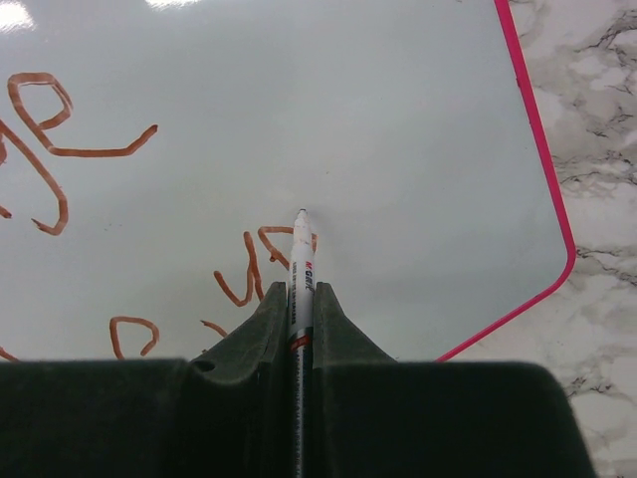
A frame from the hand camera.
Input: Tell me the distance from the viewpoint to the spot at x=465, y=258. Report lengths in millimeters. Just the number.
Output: 225
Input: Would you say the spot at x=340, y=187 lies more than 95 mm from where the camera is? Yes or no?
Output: yes
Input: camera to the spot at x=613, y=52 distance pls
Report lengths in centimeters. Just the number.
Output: 29.9
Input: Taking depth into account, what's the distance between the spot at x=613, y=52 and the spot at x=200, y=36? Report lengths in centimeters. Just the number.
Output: 31.8
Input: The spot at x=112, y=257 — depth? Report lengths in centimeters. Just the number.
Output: 17.9
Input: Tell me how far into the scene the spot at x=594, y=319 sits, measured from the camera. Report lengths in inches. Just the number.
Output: 11.4
